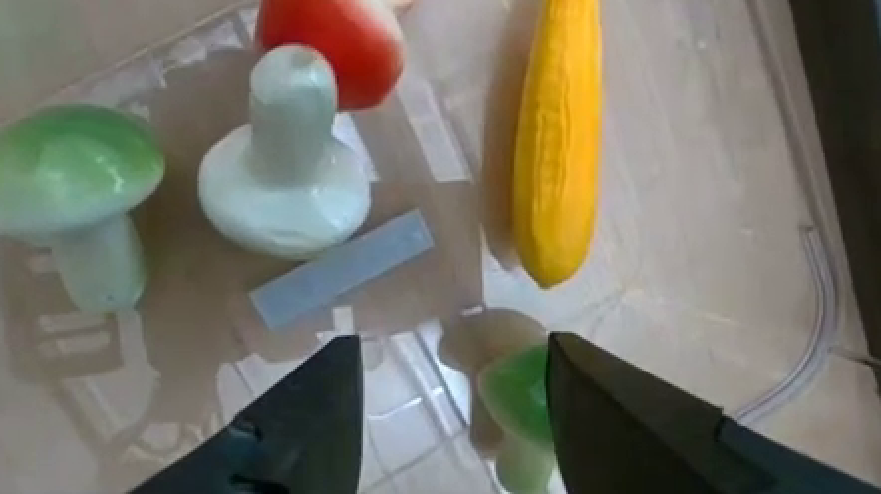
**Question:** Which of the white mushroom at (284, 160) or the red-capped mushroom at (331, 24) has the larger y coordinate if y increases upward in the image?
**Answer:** the red-capped mushroom

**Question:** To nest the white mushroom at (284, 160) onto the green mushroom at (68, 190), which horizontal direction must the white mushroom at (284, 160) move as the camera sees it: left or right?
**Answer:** left

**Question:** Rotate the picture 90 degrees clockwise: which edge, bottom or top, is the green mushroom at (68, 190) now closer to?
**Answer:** top

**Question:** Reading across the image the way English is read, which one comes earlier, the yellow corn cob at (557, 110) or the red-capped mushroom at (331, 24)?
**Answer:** the red-capped mushroom

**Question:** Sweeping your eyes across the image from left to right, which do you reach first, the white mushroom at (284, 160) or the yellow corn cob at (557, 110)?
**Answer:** the white mushroom

